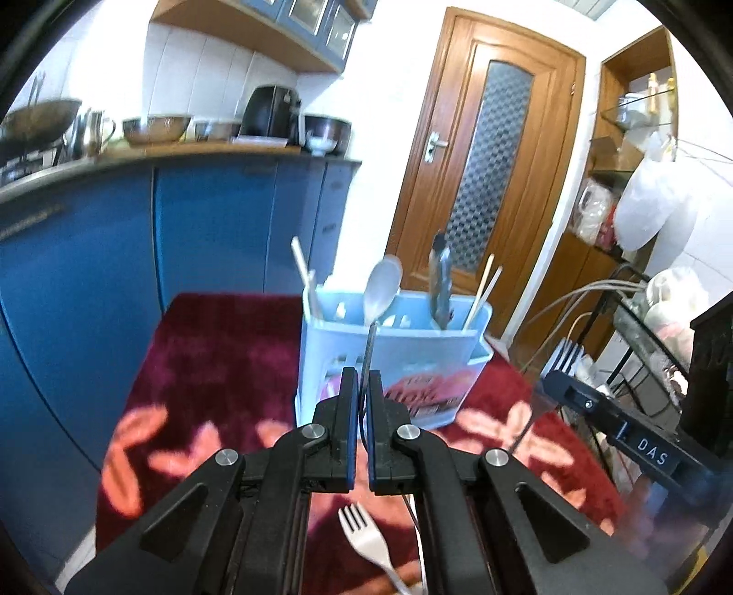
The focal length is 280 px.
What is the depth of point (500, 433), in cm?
30.0
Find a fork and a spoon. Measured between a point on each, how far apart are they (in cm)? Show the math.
Fork: pixel (360, 527), depth ≈ 17.4 cm
Spoon: pixel (383, 286), depth ≈ 24.1 cm
Difference across the image ≈ 19.6 cm
Depth difference = 24.1 − 17.4 = 6.7 cm
Distance = √(difference across the image² + depth difference²) = √(19.6² + 6.7²) = 20.7 cm
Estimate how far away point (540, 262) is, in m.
1.347
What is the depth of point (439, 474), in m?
0.063
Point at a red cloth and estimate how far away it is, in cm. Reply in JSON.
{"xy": [217, 379], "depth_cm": 28.5}
